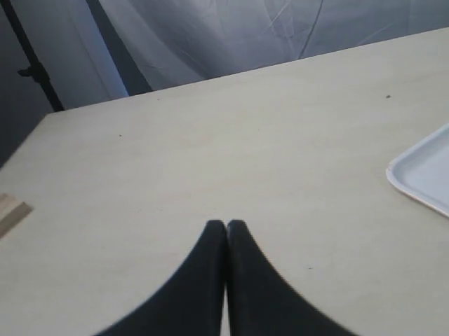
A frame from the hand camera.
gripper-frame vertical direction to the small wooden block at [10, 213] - down
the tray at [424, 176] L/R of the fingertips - right
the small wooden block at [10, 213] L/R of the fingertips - left
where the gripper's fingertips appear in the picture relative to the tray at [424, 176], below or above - below
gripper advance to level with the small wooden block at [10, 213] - 270 mm
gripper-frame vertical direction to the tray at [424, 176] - down
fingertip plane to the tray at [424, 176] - 207 mm
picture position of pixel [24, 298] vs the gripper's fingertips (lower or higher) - lower
